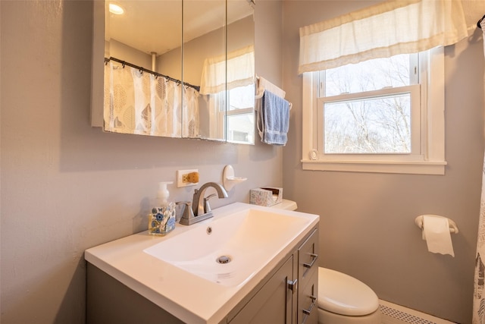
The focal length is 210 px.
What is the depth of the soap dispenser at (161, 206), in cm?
76.8
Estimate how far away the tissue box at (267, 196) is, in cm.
142.7
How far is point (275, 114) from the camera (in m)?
1.487
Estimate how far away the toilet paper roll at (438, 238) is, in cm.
122.5
